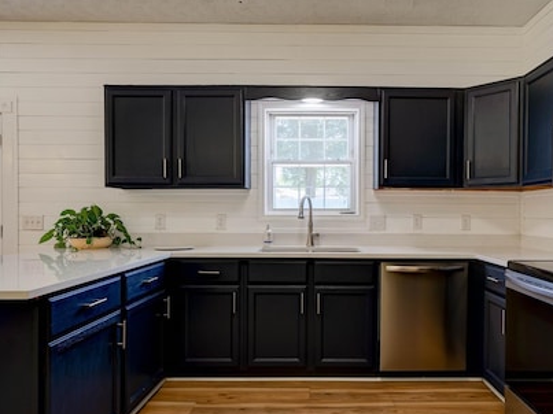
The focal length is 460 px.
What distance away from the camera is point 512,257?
9.04 ft

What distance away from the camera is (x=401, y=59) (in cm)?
366

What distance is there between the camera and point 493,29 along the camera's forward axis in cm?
356

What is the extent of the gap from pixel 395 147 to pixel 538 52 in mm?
1327

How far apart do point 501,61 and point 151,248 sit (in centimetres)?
317

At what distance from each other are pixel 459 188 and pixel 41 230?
335 cm

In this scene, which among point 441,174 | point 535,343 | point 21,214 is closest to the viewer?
point 535,343

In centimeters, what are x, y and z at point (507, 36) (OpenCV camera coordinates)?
(188, -139, 356)

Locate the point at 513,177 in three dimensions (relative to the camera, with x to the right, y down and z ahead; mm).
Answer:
(1583, -197, 2881)

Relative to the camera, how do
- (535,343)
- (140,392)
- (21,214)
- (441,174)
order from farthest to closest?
(21,214)
(441,174)
(140,392)
(535,343)

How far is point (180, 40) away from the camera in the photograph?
384 centimetres

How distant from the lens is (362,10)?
3.40 metres

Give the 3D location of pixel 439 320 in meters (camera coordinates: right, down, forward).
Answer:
(1.12, 0.78, 3.00)

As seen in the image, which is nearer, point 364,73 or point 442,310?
point 442,310

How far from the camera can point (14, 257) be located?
2885 mm

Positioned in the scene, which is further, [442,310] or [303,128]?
[303,128]

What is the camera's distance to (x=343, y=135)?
3775 millimetres

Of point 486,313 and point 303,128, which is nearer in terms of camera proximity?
point 486,313

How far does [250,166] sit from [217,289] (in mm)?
1052

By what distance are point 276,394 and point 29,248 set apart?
2385 millimetres

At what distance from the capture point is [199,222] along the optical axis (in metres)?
3.82

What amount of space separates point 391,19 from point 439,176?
1.29m

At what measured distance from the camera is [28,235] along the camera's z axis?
395 cm
